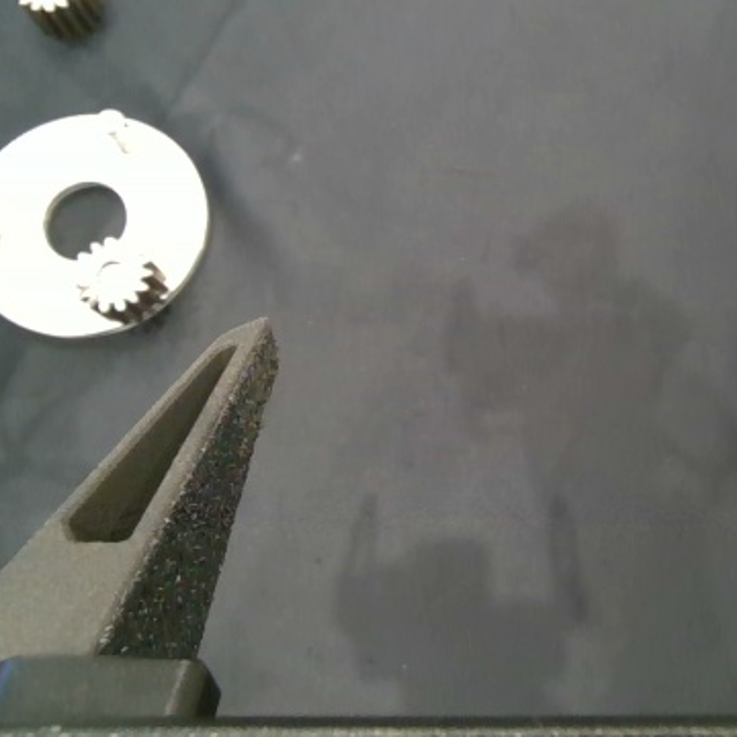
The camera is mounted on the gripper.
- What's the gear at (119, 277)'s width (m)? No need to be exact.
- About 0.05 m.
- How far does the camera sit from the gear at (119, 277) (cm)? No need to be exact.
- Looks like 36 cm.
